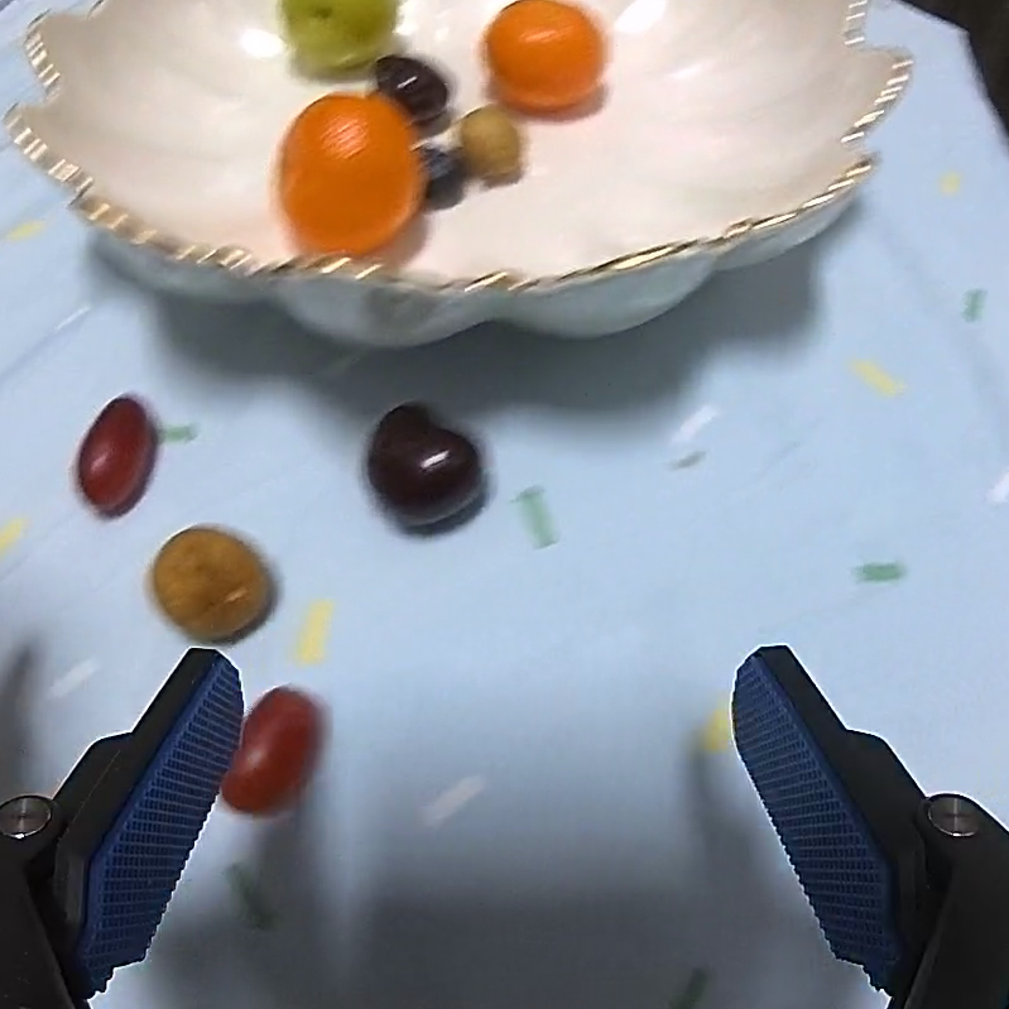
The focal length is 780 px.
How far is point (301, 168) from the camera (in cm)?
20.1
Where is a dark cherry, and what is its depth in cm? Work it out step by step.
Position in the image: (422, 470)
Edge pixels: (378, 423), (467, 512)
Size in pixels = √((467 - 378)² + (512 - 423)²) = 126 px
Real size ≈ 3.0 cm
Depth = focal length × real size / size in pixels = 780 × 3.0 / 126 = 18.6 cm
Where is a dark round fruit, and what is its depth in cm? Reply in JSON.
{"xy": [408, 82], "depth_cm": 24.2}
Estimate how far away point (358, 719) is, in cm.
16.6
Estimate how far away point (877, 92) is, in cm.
18.9
